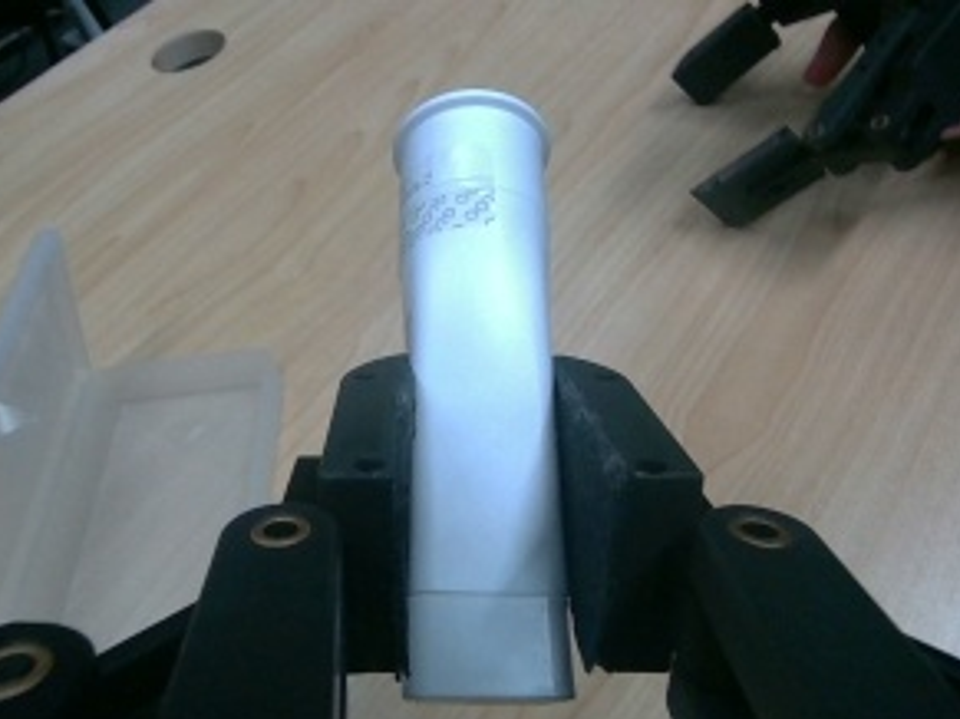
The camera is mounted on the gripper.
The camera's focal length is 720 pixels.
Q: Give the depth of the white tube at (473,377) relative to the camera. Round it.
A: 0.10 m.
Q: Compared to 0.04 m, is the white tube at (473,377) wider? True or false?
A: False.
